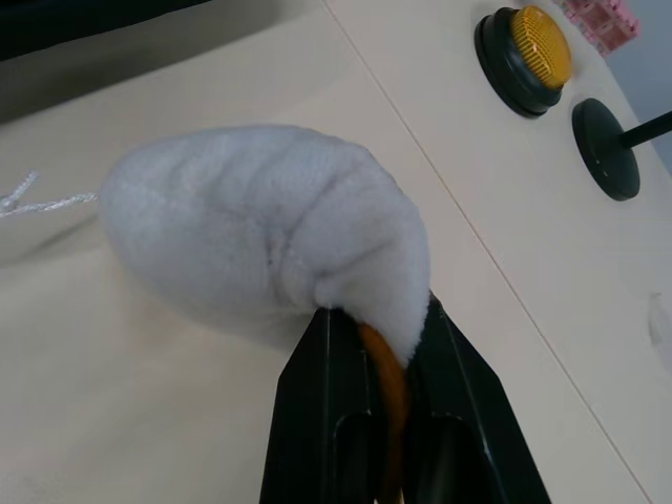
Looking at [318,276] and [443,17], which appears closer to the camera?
[318,276]

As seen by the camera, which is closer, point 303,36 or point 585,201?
point 303,36

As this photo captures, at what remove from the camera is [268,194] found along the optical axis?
78mm

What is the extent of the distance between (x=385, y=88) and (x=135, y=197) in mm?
170

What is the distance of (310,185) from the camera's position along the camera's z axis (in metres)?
0.073

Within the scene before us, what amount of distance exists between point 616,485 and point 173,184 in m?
0.275

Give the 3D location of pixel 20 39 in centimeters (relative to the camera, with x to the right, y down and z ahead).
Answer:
(-8.7, -5.8, 11.2)

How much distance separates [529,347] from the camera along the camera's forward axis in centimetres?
21.8

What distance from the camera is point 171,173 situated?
83 millimetres

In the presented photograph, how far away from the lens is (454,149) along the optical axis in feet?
0.780

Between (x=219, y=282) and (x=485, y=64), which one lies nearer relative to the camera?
(x=219, y=282)

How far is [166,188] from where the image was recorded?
82mm

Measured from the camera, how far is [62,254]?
98 mm

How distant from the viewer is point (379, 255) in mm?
67

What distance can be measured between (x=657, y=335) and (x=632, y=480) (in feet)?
0.431

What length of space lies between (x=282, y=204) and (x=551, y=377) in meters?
0.207

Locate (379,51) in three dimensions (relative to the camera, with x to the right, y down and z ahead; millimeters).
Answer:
(25, -110, 228)
